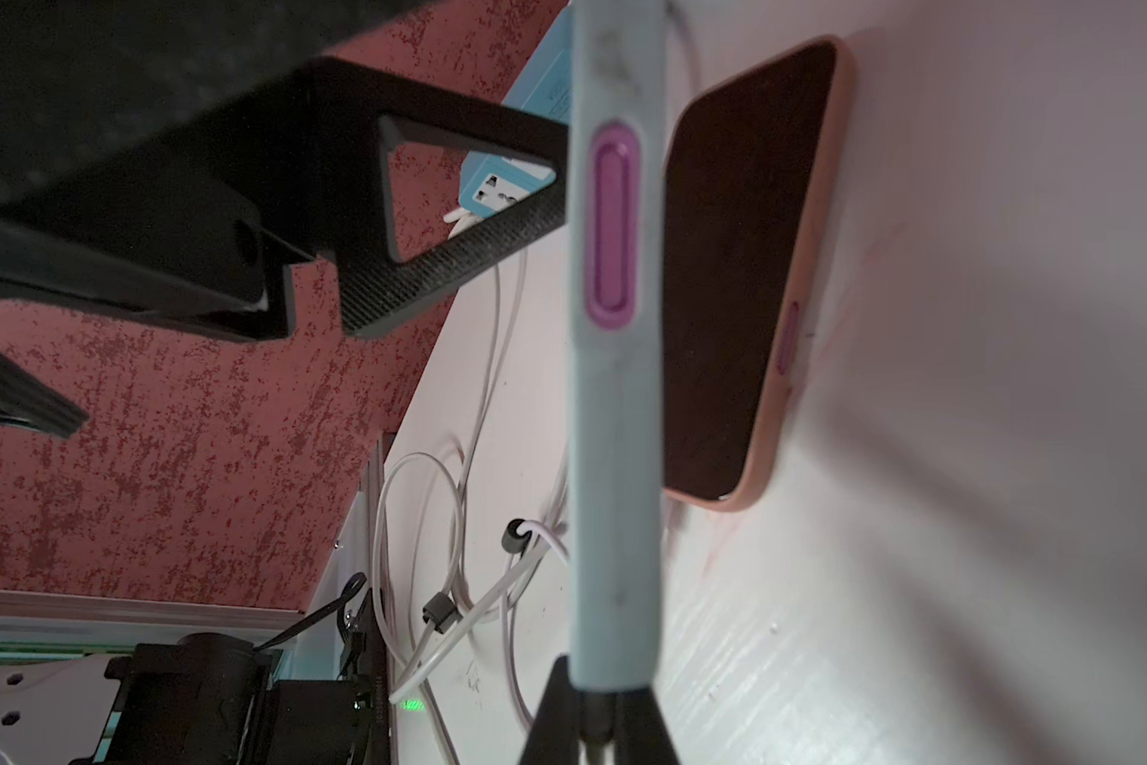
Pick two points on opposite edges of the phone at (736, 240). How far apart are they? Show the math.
Actual size ~ 14.9 cm
Opposite edges: (683, 499), (774, 59)
Apparent size = sqrt((774 - 683)**2 + (499 - 59)**2) = 449 px
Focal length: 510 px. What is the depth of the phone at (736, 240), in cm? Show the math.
Distance = focal length * actual size / apparent size = 510 * 14.9 / 449 = 16.9 cm
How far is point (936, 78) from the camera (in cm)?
14.1
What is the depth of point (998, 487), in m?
0.106
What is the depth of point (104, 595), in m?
0.595
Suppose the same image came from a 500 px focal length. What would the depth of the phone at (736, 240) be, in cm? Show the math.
Distance = focal length * actual size / apparent size = 500 * 14.9 / 449 = 16.6 cm
